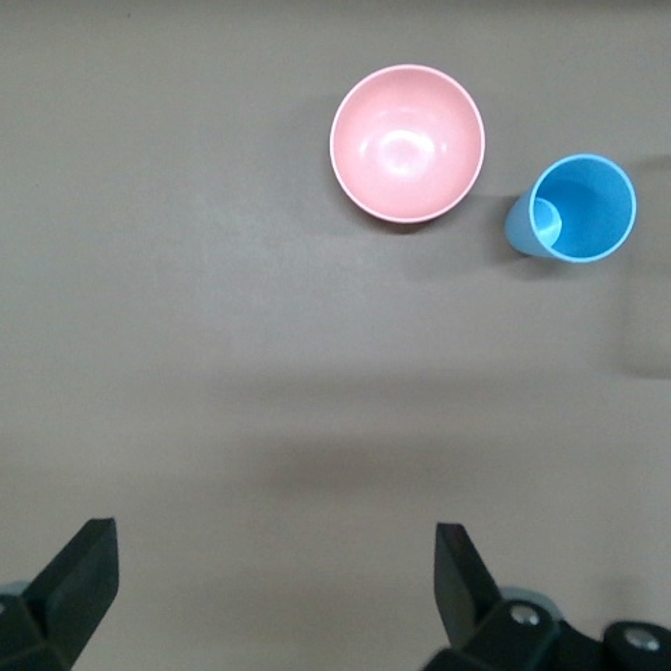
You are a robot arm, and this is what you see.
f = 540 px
1. If the end effector travels 220 mm straight along where it's pointed, does it stop short of the pink bowl seen at 407,126?
yep
2. In the image from the wrist camera, what shift lines the gripper up on the pink bowl seen at 407,126, in millimeters? A rough figure will do.
You'd go 100 mm to the right and 217 mm up.
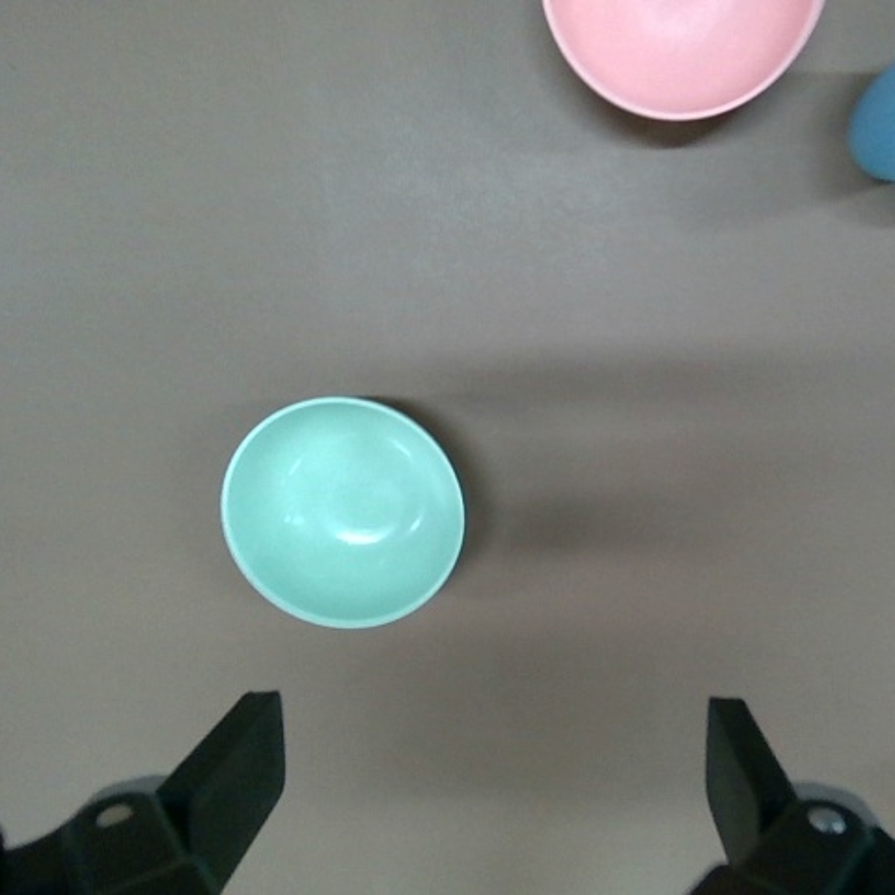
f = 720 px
3. If the end effector travels 400 mm straight along where it's pointed, does it stop short of the green bowl seen at 344,511?
nope
4. In the image from the wrist camera, what shift lines the gripper up on the pink bowl seen at 675,60, in millimeters? A rough figure will do.
You'd go 80 mm to the right and 240 mm up.
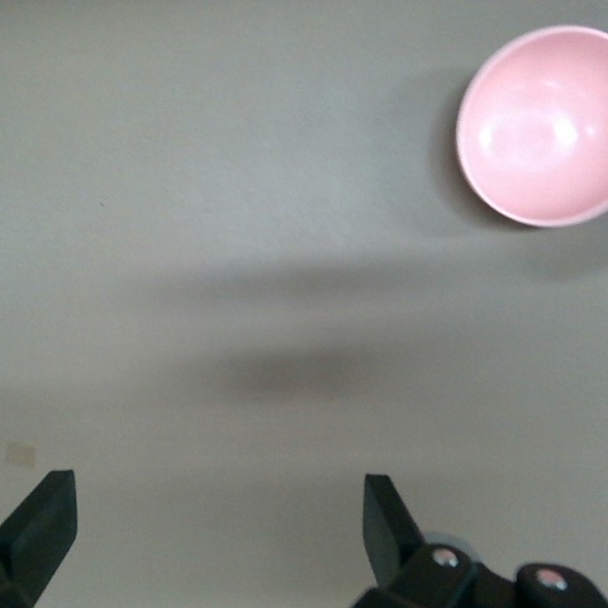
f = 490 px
5. If the end effector travels 590 mm straight along where it's pointed, does it stop short of the pink bowl seen at 559,126?
nope
6. In the image from the wrist camera, what shift lines the gripper up on the pink bowl seen at 559,126, in millimeters? A rough figure will do.
You'd go 250 mm to the right and 174 mm up.
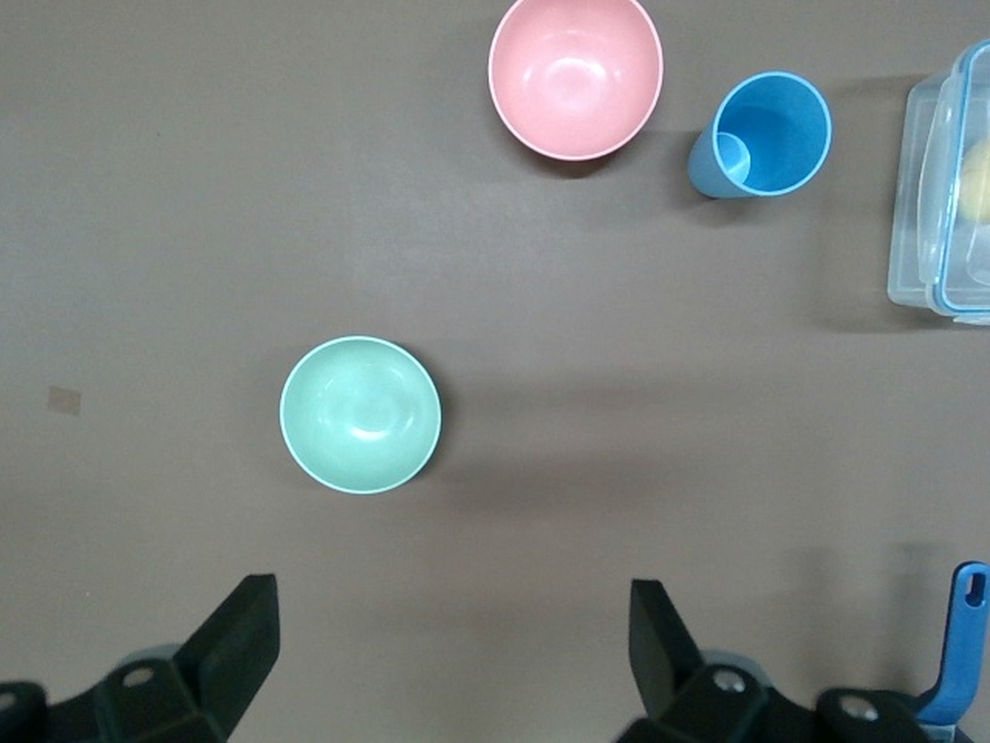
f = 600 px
7. If the end effector travels 160 mm straight along where it's pointed, does it stop short of the green bowl seen at 359,410?
yep
